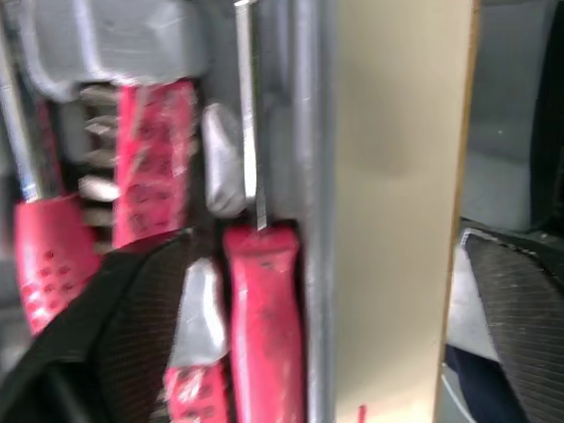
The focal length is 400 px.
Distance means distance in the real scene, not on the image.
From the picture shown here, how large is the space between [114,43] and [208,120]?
0.027m

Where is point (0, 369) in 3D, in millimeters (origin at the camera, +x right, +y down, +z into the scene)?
(-80, 45, 113)

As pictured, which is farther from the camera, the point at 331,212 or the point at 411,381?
the point at 411,381

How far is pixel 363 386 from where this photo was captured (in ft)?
0.504

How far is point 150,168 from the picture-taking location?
101mm

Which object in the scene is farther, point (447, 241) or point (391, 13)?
point (447, 241)

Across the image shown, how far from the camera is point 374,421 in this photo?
161 millimetres

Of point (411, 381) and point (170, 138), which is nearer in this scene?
point (170, 138)

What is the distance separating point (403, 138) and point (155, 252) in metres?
0.087

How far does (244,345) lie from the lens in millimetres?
116

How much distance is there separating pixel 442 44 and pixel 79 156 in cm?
11.2

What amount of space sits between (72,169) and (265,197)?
51mm

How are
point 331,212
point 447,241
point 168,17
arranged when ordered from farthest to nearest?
point 447,241 → point 331,212 → point 168,17

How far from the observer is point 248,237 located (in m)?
0.112

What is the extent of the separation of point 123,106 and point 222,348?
0.072 meters

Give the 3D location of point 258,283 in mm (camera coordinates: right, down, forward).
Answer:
(-6, 20, 112)

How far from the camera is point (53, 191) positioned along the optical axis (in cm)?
10.1

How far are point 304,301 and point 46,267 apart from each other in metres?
0.072

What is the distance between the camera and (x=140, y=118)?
9.7cm

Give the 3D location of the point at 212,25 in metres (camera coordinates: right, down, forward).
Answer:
(-0.017, -0.045, 0.096)

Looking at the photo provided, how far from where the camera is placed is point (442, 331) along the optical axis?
155 millimetres

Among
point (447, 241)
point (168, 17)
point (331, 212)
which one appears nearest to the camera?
point (168, 17)

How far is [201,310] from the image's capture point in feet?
0.368
